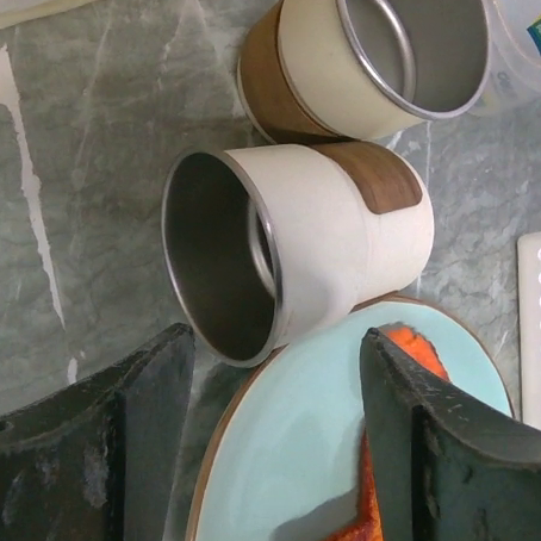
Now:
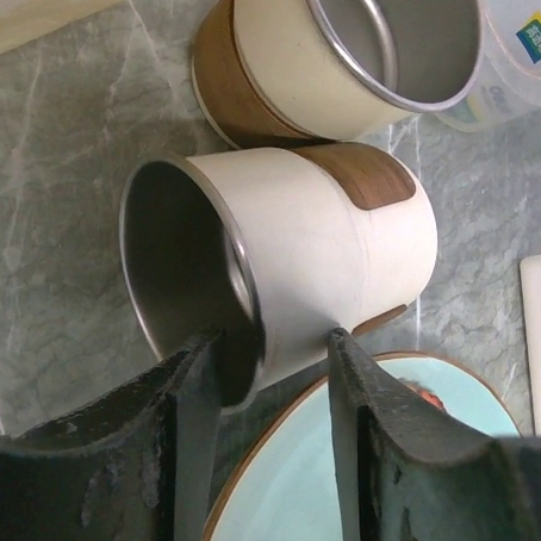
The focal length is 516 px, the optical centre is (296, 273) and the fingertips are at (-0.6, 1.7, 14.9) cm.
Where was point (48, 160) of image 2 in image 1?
[111, 101]
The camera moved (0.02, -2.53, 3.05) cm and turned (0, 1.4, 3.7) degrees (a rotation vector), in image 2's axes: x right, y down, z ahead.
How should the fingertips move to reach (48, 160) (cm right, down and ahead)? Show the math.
In image 1: (111, 101)
Lens distortion: small
Corrected for the turn = (111, 101) rotated by (0, -1.4, -3.7) degrees = (86, 112)
Disparity in y = 112 - 160 = -48 px
Pixels from centre = 112 - 273 = -161 px
Depth = (focal length * move down - pixels from centre * move ahead) / disparity = (516 * (-2.53) - (-161) * 3.05) / (-48) = (-1305.48 - (-491.05)) / (-48) = -814.43 / (-48) = 17.0 cm
Right of the camera = (x - centre x) * depth / focal length = (48 - 296) * 17.0 / 516 = -8.2 cm
Down from the camera = (y - centre y) * depth / focal length = (160 - 273) * 17.0 / 516 = -3.7 cm
Offset = (right, down, depth) - fingertips = (-8.2, -3.7, 17.0) - (-0.6, 1.7, 14.9) = (-7.6, -5.4, 2.1) cm
Would closing now pinch that exact spot? no
